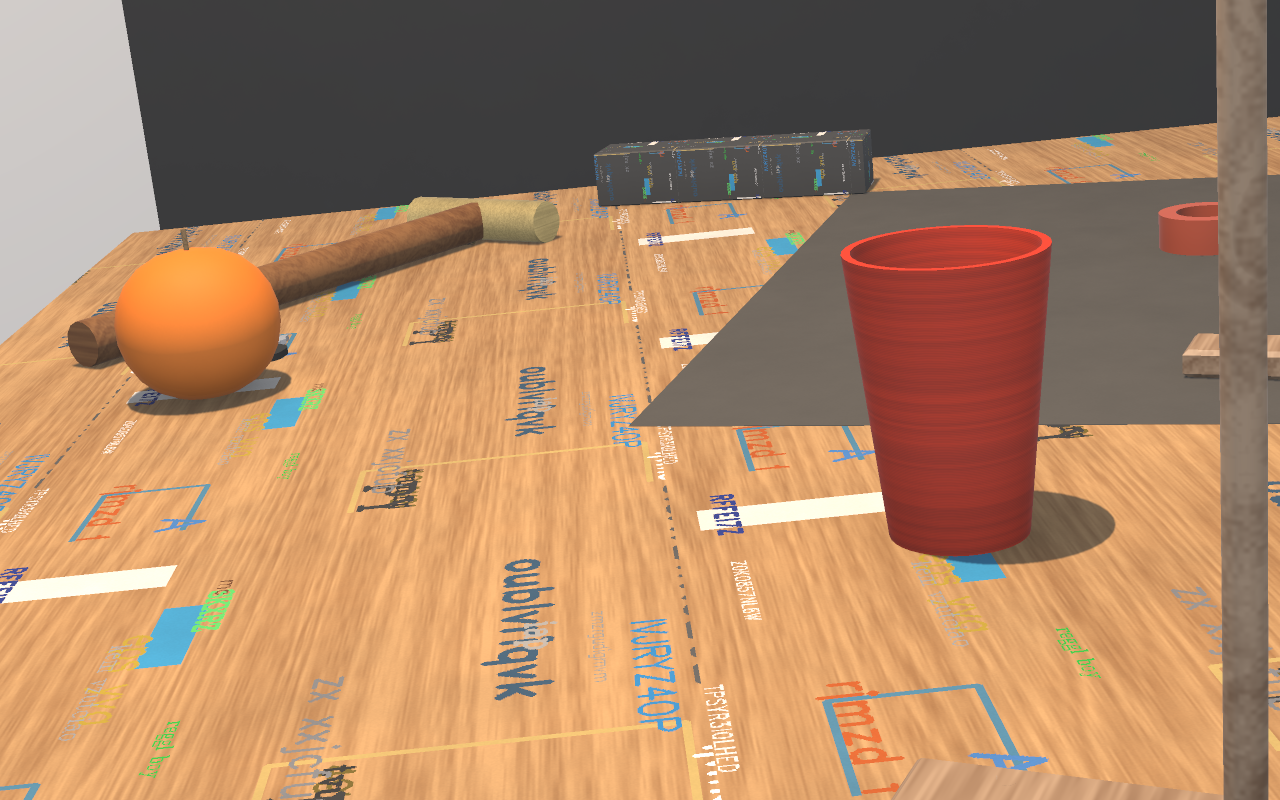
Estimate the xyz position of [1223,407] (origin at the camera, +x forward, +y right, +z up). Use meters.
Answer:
(0.383, 0.120, -0.002)

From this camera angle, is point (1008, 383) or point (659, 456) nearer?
point (1008, 383)

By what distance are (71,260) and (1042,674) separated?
305.2cm

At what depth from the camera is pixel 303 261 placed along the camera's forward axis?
1.095 metres

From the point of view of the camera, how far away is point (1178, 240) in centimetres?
99.7

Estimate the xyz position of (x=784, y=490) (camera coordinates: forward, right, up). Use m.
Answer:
(0.693, 0.054, -0.034)

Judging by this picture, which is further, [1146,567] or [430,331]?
[430,331]

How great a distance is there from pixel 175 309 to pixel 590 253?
350 mm

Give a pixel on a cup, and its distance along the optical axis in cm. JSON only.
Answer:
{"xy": [952, 379], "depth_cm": 59.0}

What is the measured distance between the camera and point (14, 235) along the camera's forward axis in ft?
10.770

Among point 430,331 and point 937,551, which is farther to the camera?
point 430,331

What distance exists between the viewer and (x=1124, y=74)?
153.3cm

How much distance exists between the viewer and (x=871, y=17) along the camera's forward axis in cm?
151.1

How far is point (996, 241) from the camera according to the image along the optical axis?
631mm

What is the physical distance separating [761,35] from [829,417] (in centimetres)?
79.7

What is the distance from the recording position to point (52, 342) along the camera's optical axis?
105.6cm

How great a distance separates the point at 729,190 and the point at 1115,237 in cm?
31.2

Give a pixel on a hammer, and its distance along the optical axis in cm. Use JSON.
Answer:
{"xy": [367, 255], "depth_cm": 113.2}

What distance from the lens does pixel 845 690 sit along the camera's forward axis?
52.4 centimetres
